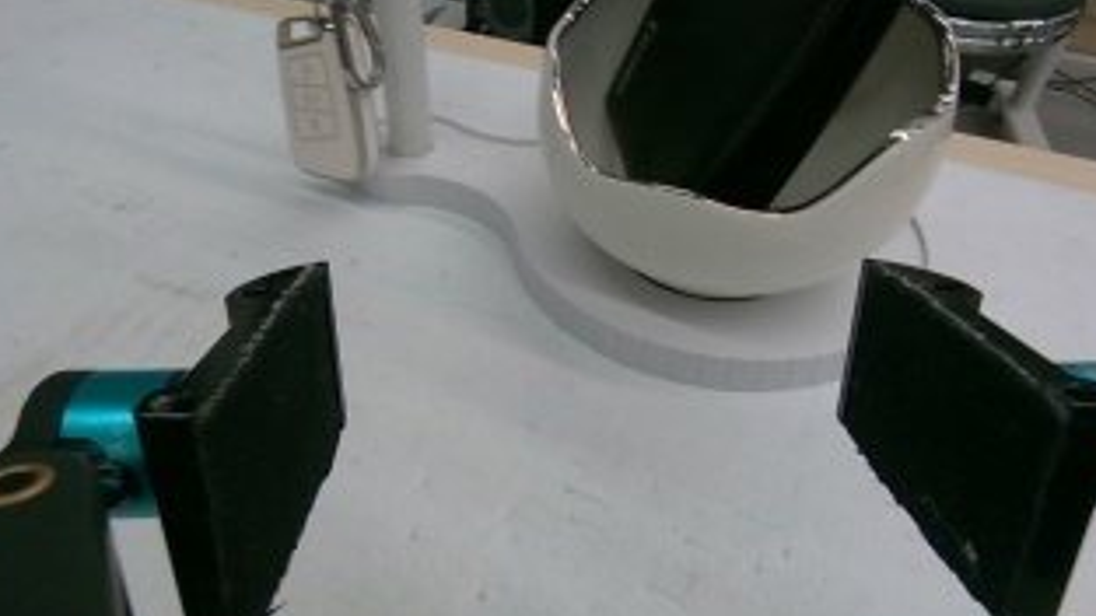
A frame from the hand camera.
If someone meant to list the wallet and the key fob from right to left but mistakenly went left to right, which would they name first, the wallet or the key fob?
the key fob
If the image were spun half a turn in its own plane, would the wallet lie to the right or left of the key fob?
left
